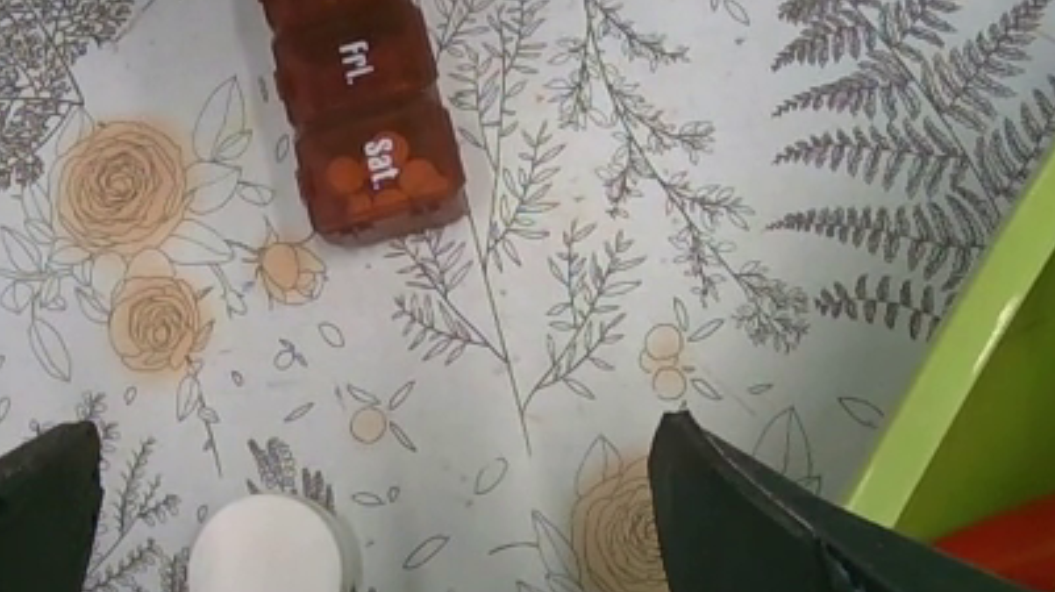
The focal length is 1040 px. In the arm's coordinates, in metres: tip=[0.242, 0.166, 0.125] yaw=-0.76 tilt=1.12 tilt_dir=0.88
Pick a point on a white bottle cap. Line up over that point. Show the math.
White bottle cap: pixel (269, 556)
Spot straight below the gripper: (443, 501)
Offset right in the image ≈ -0.042 m
Offset up in the image ≈ -0.014 m
Image right, in the arm's axes = (cos(yaw), sin(yaw)) = (cos(-0.76), sin(-0.76)) = (0.725, -0.689)
Image up, in the arm's axes = (-sin(yaw), cos(yaw)) = (0.689, 0.725)
Move = offset right · image right + offset up · image up = -0.042 · (0.725, -0.689) + (-0.014) · (0.689, 0.725) = (-0.040, 0.019) m
New position = tip + move = (0.242, 0.166) + (-0.040, 0.019) = (0.202, 0.185) m
Distance to move = √((-0.040)² + 0.019²) = 0.044 m
Lined up before moving (within 0.02 m)? 0.044 ≥ 0.02, so no
